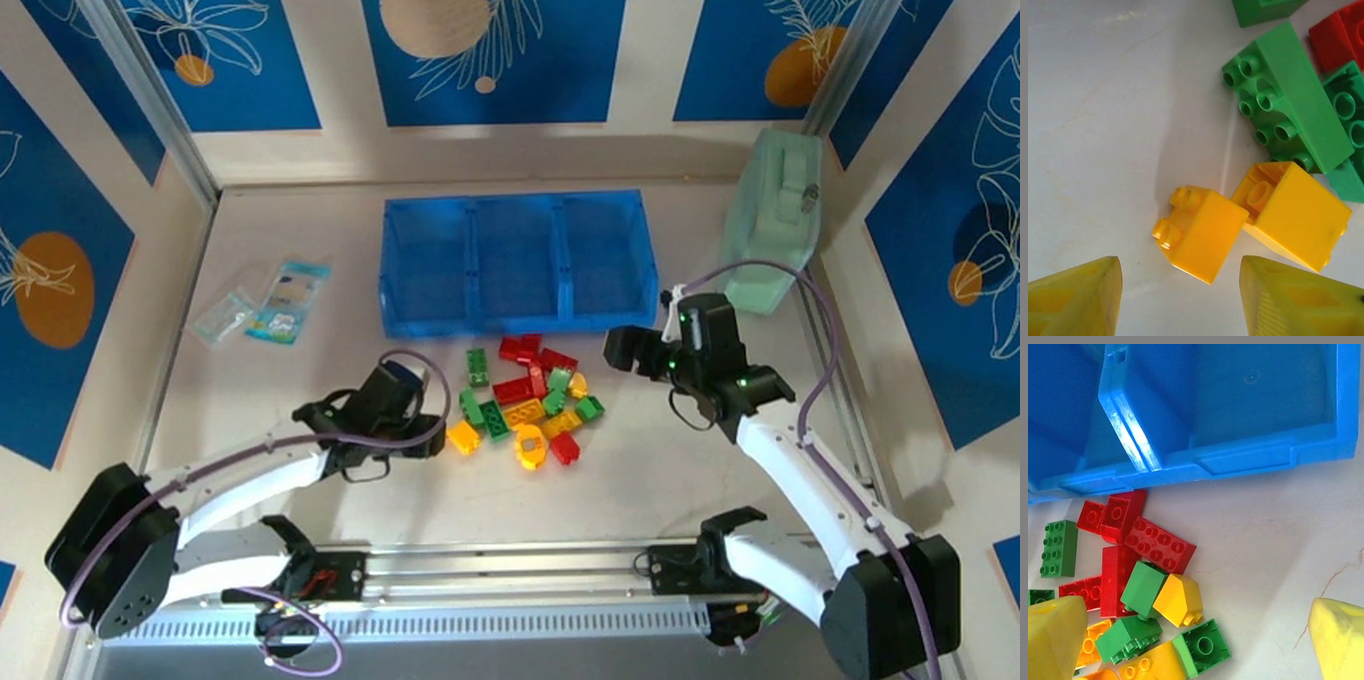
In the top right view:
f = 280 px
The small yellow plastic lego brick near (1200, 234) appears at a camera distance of 0.10 m.
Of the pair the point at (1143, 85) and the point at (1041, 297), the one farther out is the point at (1143, 85).
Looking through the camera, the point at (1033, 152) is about 0.11 m away.
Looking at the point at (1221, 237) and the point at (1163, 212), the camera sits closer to the point at (1221, 237).
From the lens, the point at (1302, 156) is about 0.12 m away.
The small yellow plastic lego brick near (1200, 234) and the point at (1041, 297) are 0.06 m apart.
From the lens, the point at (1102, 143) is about 0.12 m away.
